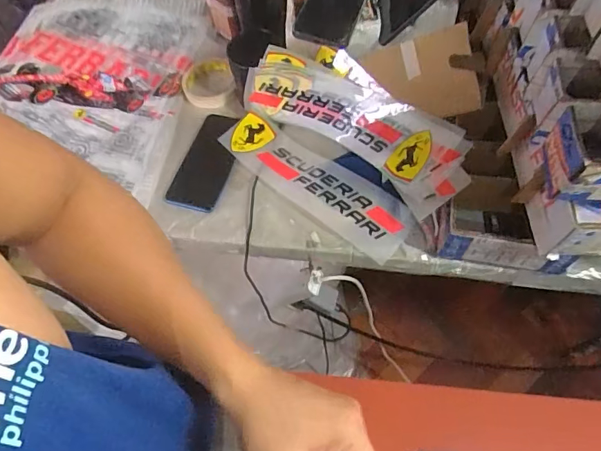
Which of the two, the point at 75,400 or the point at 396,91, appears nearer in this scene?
the point at 75,400

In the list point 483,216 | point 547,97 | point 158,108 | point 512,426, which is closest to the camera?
point 512,426

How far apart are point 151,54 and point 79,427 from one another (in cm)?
75.0

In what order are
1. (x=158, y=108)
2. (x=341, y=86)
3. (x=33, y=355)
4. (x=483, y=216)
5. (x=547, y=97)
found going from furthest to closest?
(x=158, y=108)
(x=341, y=86)
(x=483, y=216)
(x=547, y=97)
(x=33, y=355)

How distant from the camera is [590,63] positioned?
17.52 inches

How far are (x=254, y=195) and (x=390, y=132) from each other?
0.218 metres

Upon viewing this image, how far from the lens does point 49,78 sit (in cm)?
82.4

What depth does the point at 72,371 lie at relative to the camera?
0.219m

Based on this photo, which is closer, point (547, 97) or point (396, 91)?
point (547, 97)

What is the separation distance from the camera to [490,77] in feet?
2.116

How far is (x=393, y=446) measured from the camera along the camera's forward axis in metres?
0.390

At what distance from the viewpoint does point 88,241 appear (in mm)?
337

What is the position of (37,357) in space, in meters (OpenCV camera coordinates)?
(-0.115, 0.057, 0.200)

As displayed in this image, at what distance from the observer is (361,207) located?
2.080 feet

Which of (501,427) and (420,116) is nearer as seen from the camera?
(501,427)

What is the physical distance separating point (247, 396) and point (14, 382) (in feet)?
0.521

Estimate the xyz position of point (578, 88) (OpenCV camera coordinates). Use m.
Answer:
(0.289, -0.143, 0.475)

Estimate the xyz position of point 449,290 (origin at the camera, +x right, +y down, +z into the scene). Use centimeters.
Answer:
(45.6, 19.8, 140.1)

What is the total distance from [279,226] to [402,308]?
0.857 metres

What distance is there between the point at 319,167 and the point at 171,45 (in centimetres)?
40.3

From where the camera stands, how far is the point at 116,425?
24.7 centimetres

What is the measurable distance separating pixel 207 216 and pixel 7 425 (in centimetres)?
50.5

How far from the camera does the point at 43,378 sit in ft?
0.656
